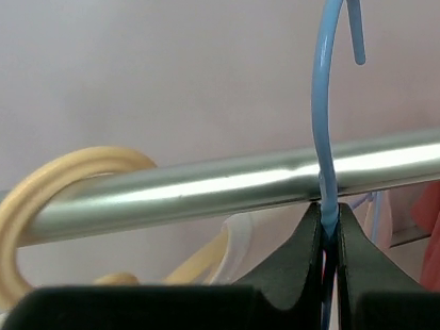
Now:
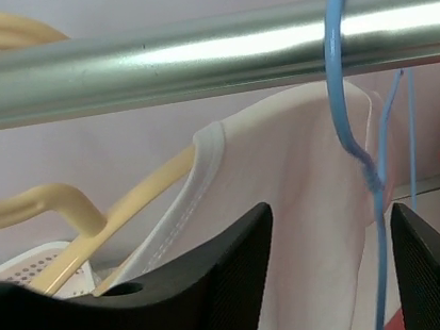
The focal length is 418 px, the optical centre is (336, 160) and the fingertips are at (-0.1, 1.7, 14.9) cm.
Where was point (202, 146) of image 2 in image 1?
[234, 231]
